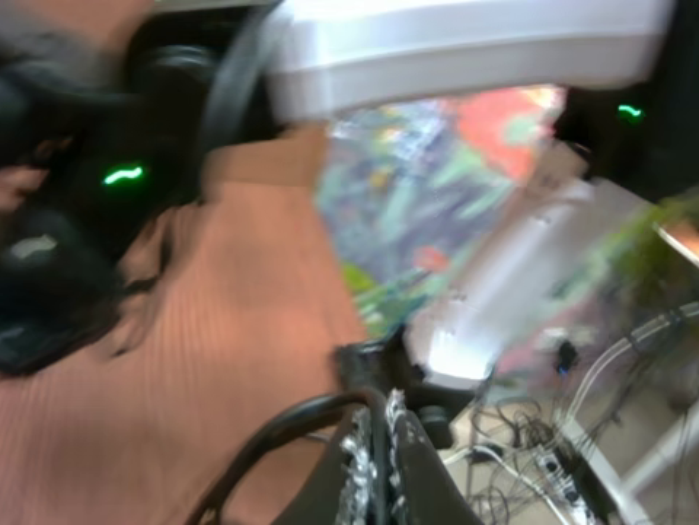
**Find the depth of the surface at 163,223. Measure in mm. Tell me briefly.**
235mm, roughly.

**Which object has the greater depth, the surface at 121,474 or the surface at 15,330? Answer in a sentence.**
That would be the surface at 121,474.

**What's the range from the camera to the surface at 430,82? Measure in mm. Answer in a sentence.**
The depth is 222mm.

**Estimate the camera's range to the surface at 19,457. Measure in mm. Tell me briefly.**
About 419mm from the camera.

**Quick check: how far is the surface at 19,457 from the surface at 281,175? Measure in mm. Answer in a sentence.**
The distance is about 579mm.

